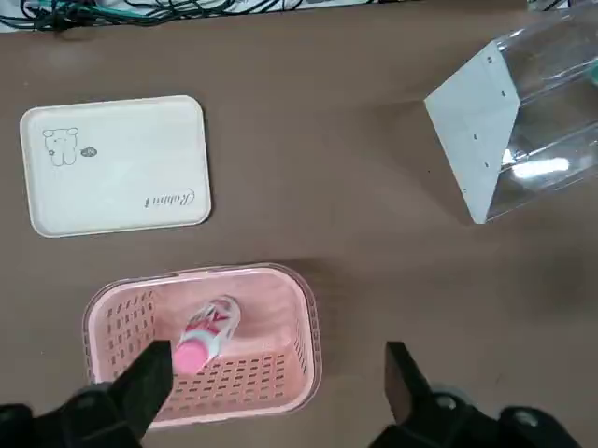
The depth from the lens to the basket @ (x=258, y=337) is 63 centimetres.
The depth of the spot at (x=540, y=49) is 44 centimetres.
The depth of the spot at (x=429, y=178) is 64 centimetres.
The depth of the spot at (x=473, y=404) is 65 centimetres.
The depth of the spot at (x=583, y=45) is 47 centimetres.
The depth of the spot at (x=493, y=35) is 64 centimetres.
